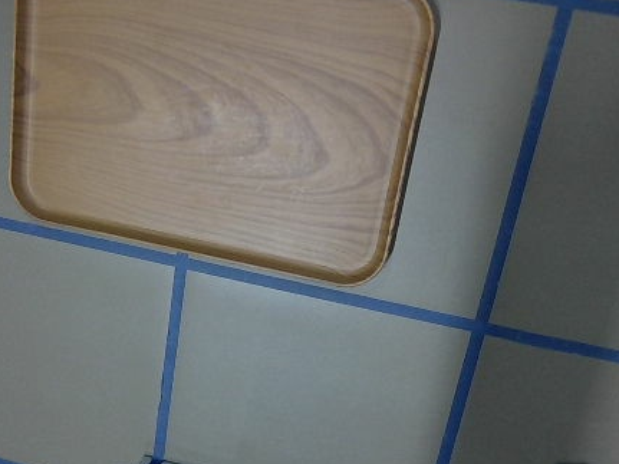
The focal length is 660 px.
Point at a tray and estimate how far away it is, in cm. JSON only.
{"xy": [214, 105], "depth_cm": 49.5}
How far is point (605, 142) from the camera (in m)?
0.454
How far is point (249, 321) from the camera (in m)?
0.540
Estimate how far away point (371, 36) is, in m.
0.461
